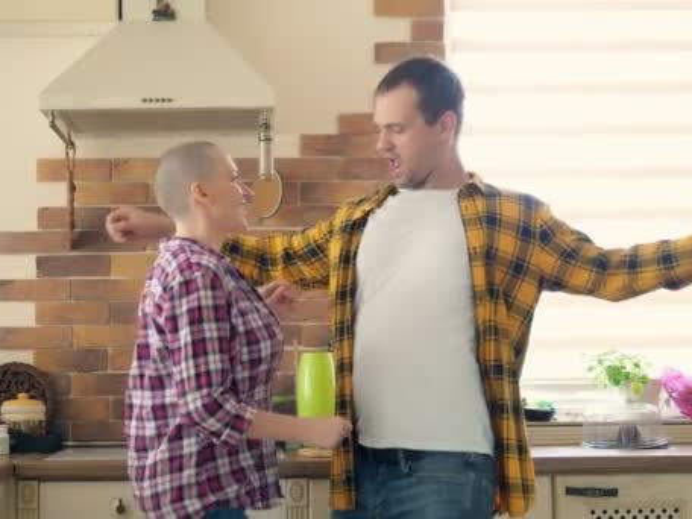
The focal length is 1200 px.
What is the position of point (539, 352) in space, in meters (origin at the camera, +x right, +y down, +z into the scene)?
(0.59, 0.28, 3.64)

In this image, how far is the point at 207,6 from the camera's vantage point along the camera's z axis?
11.5ft

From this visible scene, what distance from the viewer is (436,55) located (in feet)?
11.5

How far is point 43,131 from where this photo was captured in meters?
3.46

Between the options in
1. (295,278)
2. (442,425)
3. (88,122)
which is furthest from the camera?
(88,122)

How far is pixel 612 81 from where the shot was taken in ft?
12.2

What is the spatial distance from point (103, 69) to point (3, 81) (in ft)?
1.93

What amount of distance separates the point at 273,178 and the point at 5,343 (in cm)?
91

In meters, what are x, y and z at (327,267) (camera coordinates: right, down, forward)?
(-0.04, 0.02, 2.61)

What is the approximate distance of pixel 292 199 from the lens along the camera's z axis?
136 inches

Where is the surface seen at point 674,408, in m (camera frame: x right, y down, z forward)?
(0.97, 0.44, 3.55)

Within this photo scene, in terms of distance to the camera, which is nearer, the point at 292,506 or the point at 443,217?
the point at 443,217

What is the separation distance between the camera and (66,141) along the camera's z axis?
3333 mm

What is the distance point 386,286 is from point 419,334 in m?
0.12

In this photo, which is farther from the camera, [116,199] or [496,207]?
[116,199]

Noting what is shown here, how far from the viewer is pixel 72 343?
341 cm

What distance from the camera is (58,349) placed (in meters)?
3.41

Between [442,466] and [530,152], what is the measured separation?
171 centimetres

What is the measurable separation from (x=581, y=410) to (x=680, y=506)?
0.61 metres

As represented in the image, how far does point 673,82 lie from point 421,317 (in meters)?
1.81

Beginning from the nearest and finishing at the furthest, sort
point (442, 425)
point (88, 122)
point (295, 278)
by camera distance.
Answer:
1. point (442, 425)
2. point (295, 278)
3. point (88, 122)

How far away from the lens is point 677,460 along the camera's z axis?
2.93 meters
